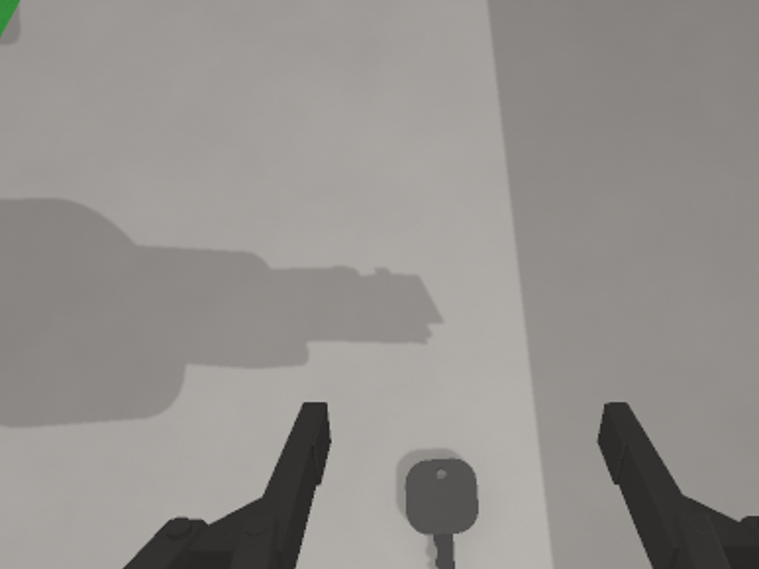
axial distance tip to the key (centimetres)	1.9
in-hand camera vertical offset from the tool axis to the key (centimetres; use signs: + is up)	-5.4
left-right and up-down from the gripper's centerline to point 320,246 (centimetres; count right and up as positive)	-5.8, 1.0
